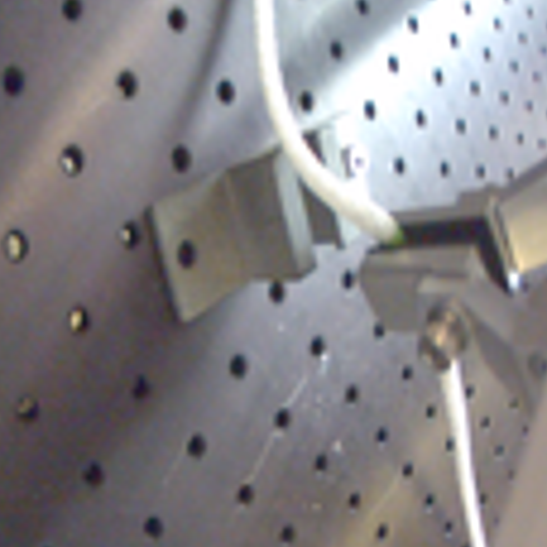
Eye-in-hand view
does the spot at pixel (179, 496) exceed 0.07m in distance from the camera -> yes
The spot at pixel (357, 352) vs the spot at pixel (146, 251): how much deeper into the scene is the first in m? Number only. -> 0.052
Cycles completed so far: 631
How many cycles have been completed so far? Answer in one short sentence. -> So far, 631 cycles have been completed.
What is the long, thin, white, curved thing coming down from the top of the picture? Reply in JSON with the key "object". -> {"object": "cable"}
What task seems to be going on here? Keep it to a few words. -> Possibly working with a cabled fixture
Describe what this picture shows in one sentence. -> A blurry close-up shows a grey metal surface dotted with rows of holes, with grey blocky parts and white cables in front of it.
